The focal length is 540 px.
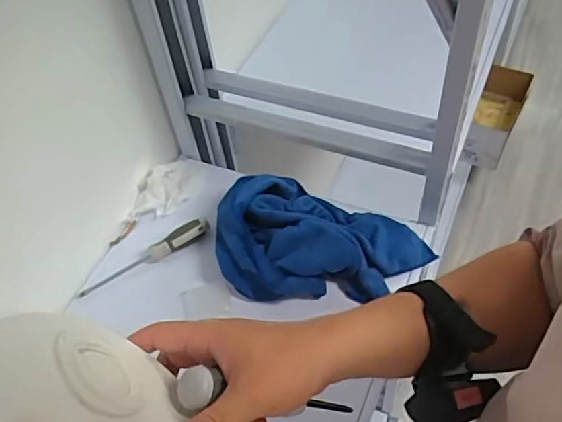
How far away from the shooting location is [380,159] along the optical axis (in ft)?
2.326

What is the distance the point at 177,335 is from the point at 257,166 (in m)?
0.668

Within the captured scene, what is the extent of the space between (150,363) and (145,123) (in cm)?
50.8

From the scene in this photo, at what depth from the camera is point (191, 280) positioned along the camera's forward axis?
0.716 meters

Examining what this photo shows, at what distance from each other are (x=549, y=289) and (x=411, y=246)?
11.61 inches

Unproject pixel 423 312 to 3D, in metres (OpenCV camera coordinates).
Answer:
(0.105, 0.075, 0.397)

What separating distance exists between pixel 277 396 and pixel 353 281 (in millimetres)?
348

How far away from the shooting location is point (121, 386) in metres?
0.314

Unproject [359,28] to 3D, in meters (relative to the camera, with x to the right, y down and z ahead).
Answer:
(0.171, -0.398, 1.177)

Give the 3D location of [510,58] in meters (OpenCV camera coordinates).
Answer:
(1.055, -0.703, 2.480)

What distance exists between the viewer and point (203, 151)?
2.874 ft

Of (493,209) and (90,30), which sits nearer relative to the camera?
(90,30)

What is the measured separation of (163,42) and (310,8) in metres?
0.456

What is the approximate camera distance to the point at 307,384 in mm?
348

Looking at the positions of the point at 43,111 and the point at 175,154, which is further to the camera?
the point at 175,154

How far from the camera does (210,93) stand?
32.69 inches

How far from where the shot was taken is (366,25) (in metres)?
1.151

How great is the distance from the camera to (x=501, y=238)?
2147 mm

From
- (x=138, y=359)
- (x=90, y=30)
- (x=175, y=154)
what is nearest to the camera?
(x=138, y=359)

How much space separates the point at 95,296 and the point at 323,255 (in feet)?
0.987

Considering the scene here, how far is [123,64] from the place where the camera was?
736 mm

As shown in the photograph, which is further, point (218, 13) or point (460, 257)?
point (460, 257)

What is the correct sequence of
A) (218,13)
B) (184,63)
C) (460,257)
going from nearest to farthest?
1. (184,63)
2. (218,13)
3. (460,257)
